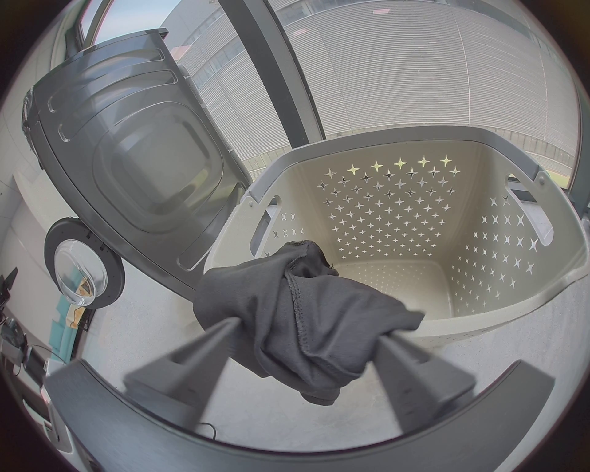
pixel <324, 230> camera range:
37 cm
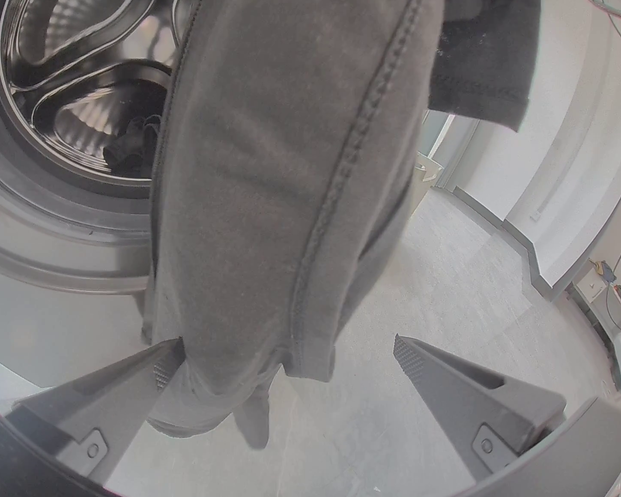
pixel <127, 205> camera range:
16 cm
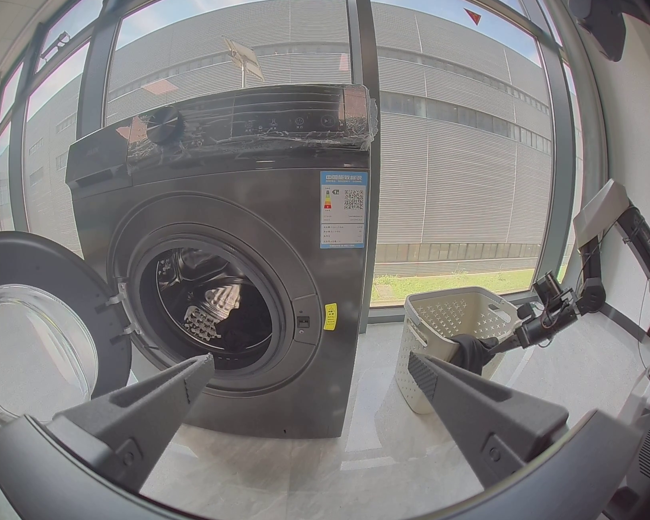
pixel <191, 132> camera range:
23 cm
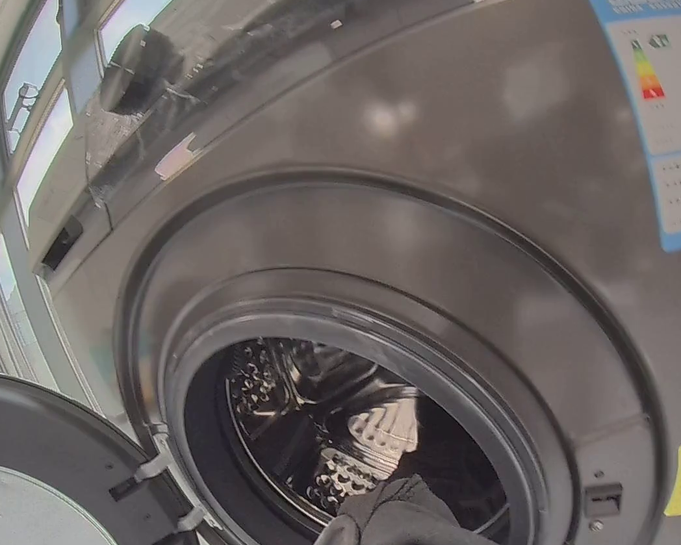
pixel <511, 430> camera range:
15 cm
